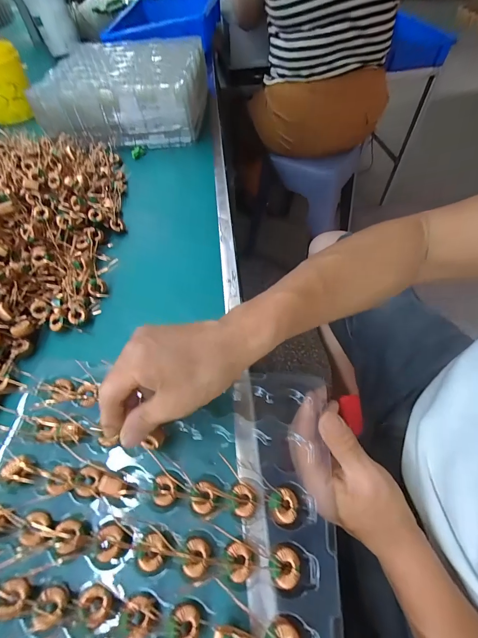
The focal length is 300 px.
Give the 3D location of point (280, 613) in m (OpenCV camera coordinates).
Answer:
(0.027, 0.191, 0.192)

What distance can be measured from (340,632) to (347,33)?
1094 millimetres

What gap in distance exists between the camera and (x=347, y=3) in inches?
27.55

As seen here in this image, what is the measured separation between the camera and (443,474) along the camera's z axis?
28.5cm

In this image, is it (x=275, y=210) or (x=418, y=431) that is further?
(x=275, y=210)

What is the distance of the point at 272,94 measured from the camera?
34.57 inches

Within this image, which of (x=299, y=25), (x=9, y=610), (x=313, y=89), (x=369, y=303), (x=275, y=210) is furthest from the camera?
(x=275, y=210)

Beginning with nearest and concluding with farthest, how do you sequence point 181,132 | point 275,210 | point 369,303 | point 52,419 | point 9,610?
point 9,610 → point 52,419 → point 369,303 → point 181,132 → point 275,210

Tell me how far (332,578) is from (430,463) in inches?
6.63

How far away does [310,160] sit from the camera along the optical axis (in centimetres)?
100.0

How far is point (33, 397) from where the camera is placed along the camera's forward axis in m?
0.283

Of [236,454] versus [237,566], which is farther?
[236,454]

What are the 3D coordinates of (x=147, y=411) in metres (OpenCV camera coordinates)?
(-0.071, 0.072, 0.230)

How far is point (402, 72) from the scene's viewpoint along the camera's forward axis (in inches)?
43.00

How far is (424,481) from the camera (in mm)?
299

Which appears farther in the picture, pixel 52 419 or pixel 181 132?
pixel 181 132

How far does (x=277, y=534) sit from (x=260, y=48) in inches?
50.98

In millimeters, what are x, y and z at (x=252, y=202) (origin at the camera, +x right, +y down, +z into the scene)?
(65, -550, 1402)

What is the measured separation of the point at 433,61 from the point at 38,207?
4.740 feet

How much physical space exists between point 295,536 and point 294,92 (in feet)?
3.306

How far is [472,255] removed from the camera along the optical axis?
27.6 centimetres

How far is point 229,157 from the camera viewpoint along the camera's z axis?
123.2 centimetres

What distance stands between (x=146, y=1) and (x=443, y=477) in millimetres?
1427
